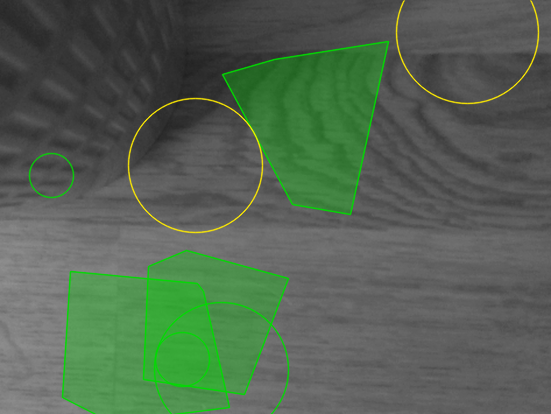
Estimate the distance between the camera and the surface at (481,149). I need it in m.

0.199 meters.

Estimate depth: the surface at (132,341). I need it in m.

0.198 meters.

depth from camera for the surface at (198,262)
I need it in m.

0.199 meters.

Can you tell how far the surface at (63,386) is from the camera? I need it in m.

0.198 meters.

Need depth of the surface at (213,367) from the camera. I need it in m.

0.197 meters.

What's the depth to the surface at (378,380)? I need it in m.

0.196 meters.

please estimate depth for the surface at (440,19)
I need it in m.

0.202 meters.

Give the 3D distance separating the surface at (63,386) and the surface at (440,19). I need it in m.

0.148 meters.

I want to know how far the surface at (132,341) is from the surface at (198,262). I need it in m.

0.028 meters.

